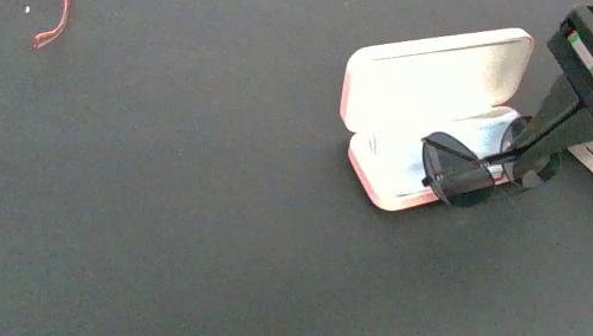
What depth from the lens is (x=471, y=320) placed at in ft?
1.061

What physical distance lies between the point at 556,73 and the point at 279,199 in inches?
12.86

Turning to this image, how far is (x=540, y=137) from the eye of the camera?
0.325m

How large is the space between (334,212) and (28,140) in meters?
0.212

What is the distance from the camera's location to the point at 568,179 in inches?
16.09

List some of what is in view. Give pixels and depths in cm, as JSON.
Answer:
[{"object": "open pink case", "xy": [438, 82], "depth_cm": 38.1}]

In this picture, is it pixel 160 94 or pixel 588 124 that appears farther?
pixel 160 94

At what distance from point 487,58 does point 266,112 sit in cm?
17.6

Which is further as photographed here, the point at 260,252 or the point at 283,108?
the point at 283,108

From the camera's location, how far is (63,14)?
0.456 meters

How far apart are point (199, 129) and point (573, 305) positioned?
300mm

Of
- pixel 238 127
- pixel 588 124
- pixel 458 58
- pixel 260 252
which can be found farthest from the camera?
pixel 238 127

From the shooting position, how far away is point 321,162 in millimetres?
391

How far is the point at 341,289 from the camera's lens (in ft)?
1.081

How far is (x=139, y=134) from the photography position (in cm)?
39.0

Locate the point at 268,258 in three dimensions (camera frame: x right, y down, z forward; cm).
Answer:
(-1.7, 5.8, 33.8)

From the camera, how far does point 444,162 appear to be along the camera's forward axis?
0.327 metres

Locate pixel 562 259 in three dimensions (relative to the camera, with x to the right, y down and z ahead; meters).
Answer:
(0.198, 0.069, 0.359)
